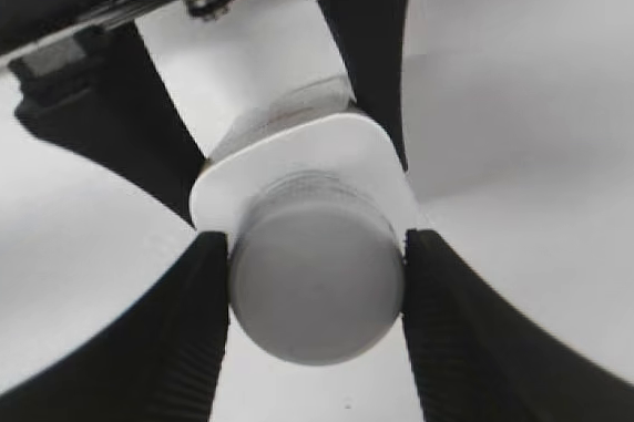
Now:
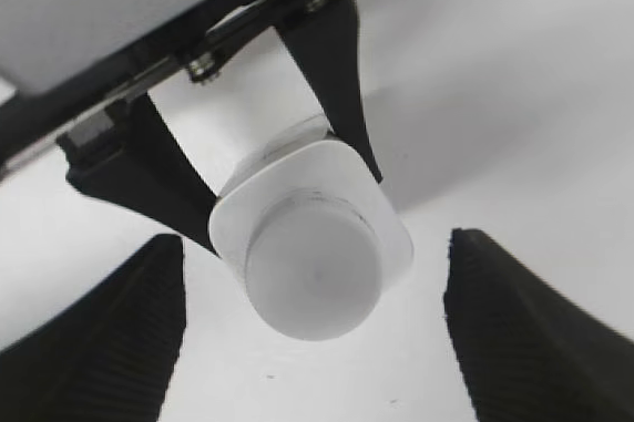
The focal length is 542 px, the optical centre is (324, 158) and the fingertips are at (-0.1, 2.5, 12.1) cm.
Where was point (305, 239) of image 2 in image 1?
[309, 238]
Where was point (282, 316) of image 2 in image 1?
[270, 328]
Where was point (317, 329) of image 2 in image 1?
[311, 351]
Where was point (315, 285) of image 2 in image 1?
[315, 299]
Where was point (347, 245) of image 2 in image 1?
[360, 253]
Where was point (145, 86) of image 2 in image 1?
[131, 14]
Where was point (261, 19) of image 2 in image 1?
out of view
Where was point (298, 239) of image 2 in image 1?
[300, 238]
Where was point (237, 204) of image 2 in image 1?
[228, 178]
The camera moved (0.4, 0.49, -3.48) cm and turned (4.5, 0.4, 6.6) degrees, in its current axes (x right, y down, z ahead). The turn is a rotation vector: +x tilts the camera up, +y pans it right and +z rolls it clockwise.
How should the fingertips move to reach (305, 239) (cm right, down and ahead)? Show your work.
Match in image 1: (309, 238)
Lens distortion: small
Corrected for the turn = (309, 238) rotated by (-4.5, -0.4, -6.6) degrees = (317, 283)
Parallax in y = 283 - 239 = 44 px
Pixels from centre = 283 - 158 = 125 px
Depth = (focal length * move down - pixels from centre * move ahead) / parallax = (542 * 0.49 - 125 * (-3.48)) / 44 = (265.58 - (-435)) / 44 = 700.58 / 44 = 15.9 cm
Right of the camera = (x - centre x) * depth / focal length = (305 - 324) * 15.9 / 542 = -0.6 cm
Down from the camera = (y - centre y) * depth / focal length = (239 - 158) * 15.9 / 542 = 2.4 cm
Offset = (right, down, depth) - fingertips = (-0.6, 2.4, 15.9) - (-0.1, 2.5, 12.1) = (-0.5, -0.1, 3.8) cm
Between the fingers? no
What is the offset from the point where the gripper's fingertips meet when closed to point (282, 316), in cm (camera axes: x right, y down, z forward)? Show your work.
Match in image 1: (270, 328)
Lens distortion: small
Corrected for the turn = (270, 328) rotated by (-4.5, -0.4, -6.6) degrees = (288, 382)
Parallax in y = 382 - 316 = 66 px
Pixels from centre = 382 - 158 = 224 px
Depth = (focal length * move down - pixels from centre * move ahead) / parallax = (542 * 0.49 - 224 * (-3.48)) / 66 = (265.58 - (-779.52)) / 66 = 1045.1 / 66 = 15.8 cm
Right of the camera = (x - centre x) * depth / focal length = (282 - 324) * 15.8 / 542 = -1.2 cm
Down from the camera = (y - centre y) * depth / focal length = (316 - 158) * 15.8 / 542 = 4.6 cm
Offset = (right, down, depth) - fingertips = (-1.2, 4.6, 15.8) - (-0.1, 2.5, 12.1) = (-1.1, 2.1, 3.7) cm
Between the fingers? no
